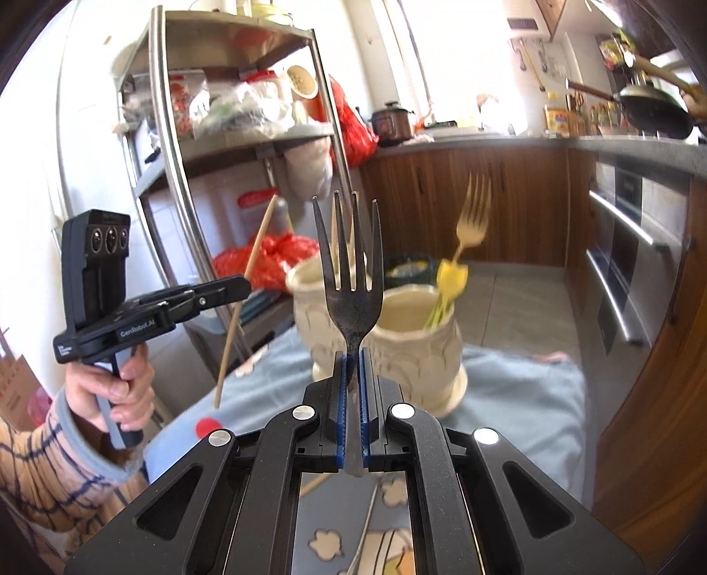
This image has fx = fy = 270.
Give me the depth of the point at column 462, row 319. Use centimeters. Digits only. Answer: 120.6
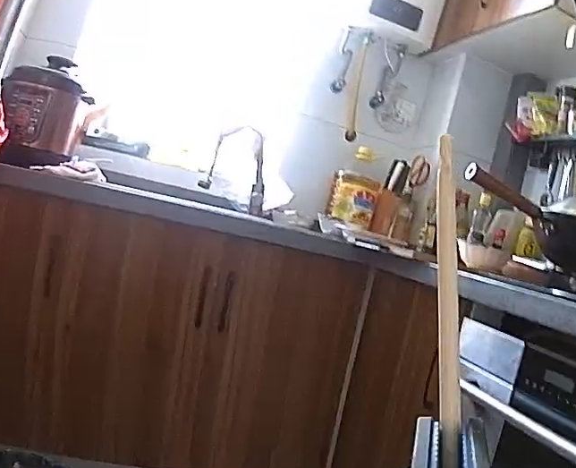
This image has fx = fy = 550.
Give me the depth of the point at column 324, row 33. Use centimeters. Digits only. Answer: 194.3
